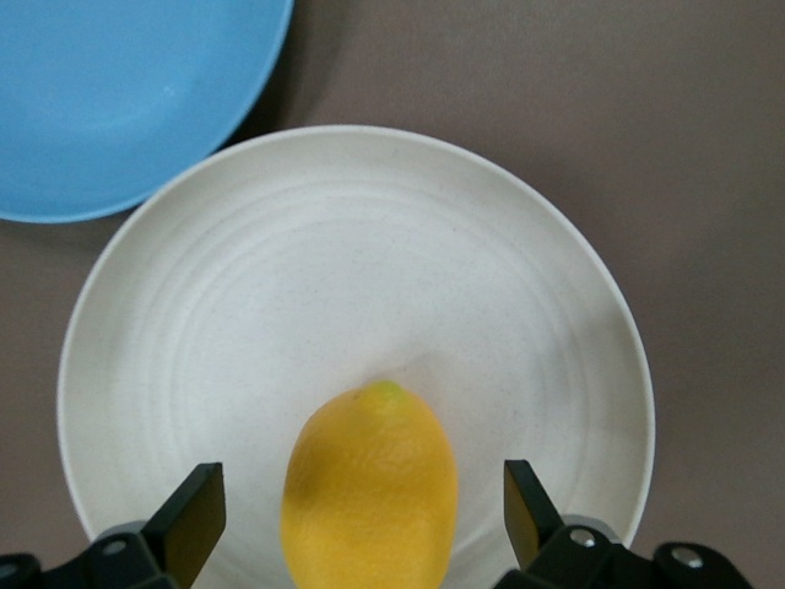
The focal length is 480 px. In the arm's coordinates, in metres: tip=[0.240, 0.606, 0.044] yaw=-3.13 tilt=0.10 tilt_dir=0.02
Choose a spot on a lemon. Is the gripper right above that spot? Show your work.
Lemon: pixel (369, 508)
Where the gripper would land: (364, 469)
Offset right in the image ≈ 0.005 m
Offset up in the image ≈ 0.001 m
Image right, in the arm's axes = (cos(yaw), sin(yaw)) = (cos(-3.13), sin(-3.13)) = (-1.000, -0.012)
Image up, in the arm's axes = (-sin(yaw), cos(yaw)) = (0.012, -1.000)
Move = offset right × image right + offset up × image up = 0.005 × (-1.000, -0.012) + 0.001 × (0.012, -1.000) = (-0.005, -0.001) m
New position = tip + move = (0.240, 0.606) + (-0.005, -0.001) = (0.235, 0.605) m
Distance to move = √((-0.005)² + (-0.001)²) = 0.005 m
Lined up (within 0.02 m)? 0.005 < 0.02, so yes
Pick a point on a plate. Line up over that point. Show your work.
Plate: pixel (320, 260)
Where the gripper would land: (364, 469)
Offset right in the image ≈ -0.020 m
Offset up in the image ≈ 0.071 m
Image right, in the arm's axes = (cos(yaw), sin(yaw)) = (cos(-3.13), sin(-3.13)) = (-1.000, -0.012)
Image up, in the arm's axes = (-sin(yaw), cos(yaw)) = (0.012, -1.000)
Move = offset right × image right + offset up × image up = -0.020 × (-1.000, -0.012) + 0.071 × (0.012, -1.000) = (0.021, -0.071) m
New position = tip + move = (0.240, 0.606) + (0.021, -0.071) = (0.261, 0.535) m
Distance to move = √(0.021² + (-0.071)²) = 0.074 m
Lined up to begin with (within 0.02 m)? 0.074 ≥ 0.02, so no
